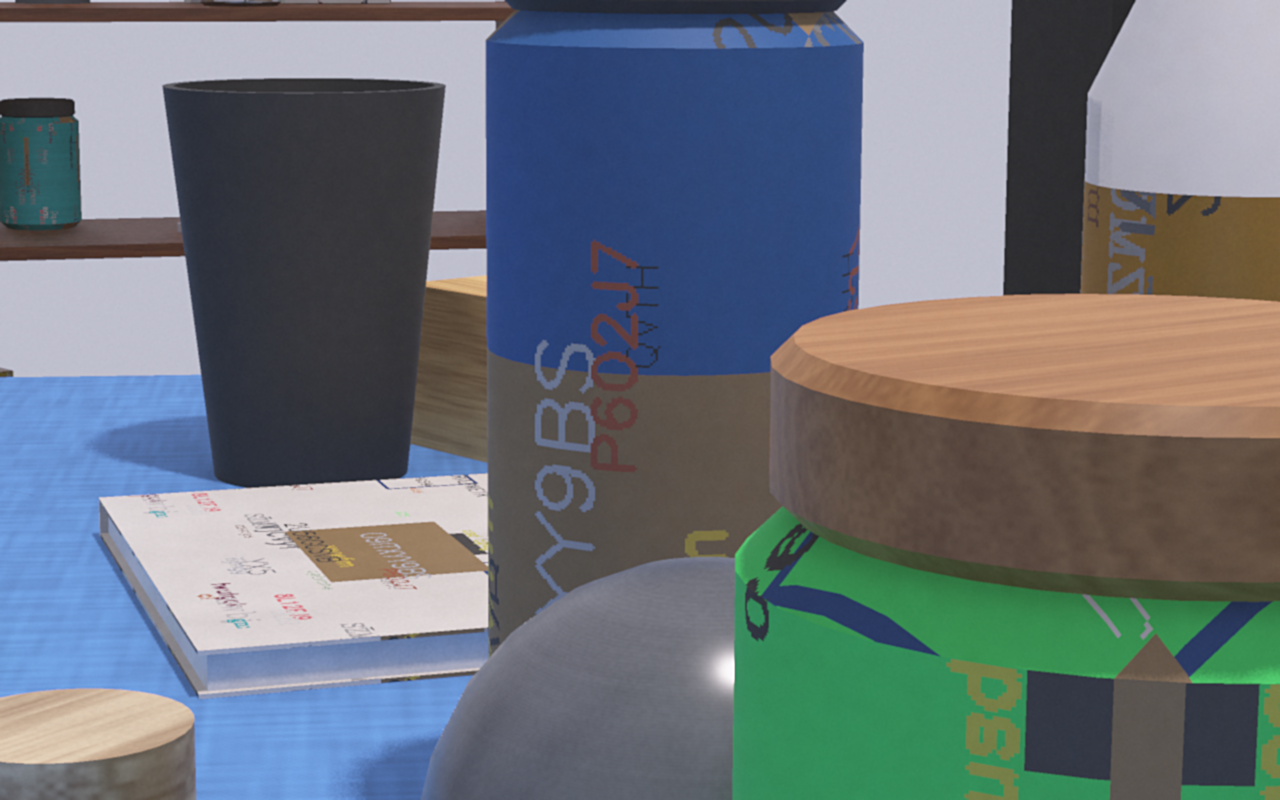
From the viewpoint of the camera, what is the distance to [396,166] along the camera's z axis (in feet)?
2.289

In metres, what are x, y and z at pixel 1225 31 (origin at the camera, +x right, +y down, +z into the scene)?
(0.109, -0.069, 0.489)

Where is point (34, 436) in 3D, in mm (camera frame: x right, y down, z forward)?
(-182, 11, 787)

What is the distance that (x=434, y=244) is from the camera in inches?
94.49

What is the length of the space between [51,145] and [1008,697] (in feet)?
7.567

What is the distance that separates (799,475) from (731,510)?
19.3 cm

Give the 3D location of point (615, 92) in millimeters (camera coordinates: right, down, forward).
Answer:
(-4, -47, 399)

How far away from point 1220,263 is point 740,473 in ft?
0.420

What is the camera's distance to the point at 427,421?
77.0cm

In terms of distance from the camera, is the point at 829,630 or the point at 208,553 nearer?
the point at 829,630

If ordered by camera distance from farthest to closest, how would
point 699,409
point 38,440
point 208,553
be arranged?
point 38,440, point 208,553, point 699,409

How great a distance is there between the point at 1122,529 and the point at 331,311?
20.33 inches

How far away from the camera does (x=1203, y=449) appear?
0.637 ft

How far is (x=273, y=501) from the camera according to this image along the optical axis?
651mm

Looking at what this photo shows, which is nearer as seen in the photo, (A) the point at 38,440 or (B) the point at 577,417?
(B) the point at 577,417

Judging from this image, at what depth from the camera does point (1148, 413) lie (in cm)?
19.6

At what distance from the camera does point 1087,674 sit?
196mm

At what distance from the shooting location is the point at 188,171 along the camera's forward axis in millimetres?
700

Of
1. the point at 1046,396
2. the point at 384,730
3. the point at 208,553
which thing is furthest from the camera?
the point at 208,553

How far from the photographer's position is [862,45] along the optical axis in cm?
42.1

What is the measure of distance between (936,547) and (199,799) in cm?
27.8

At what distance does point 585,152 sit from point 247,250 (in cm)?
30.7

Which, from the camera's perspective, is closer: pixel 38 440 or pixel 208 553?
pixel 208 553
